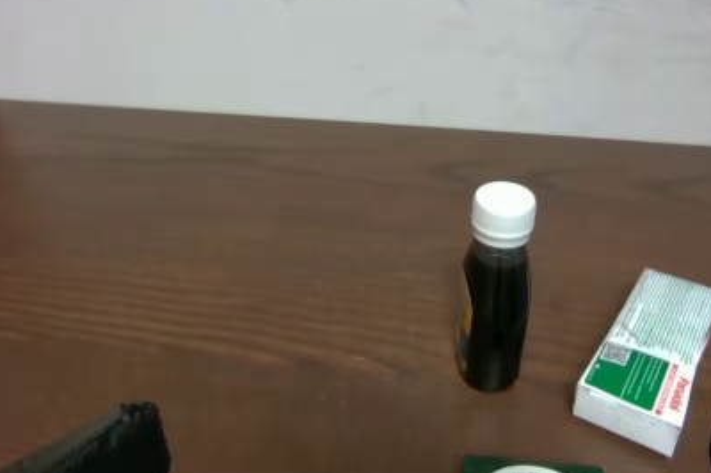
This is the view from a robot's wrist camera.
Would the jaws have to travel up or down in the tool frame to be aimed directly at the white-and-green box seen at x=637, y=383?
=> down
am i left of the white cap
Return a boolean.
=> true
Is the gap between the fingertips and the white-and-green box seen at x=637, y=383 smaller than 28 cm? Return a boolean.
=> true
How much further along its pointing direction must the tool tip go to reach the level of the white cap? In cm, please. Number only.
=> 17
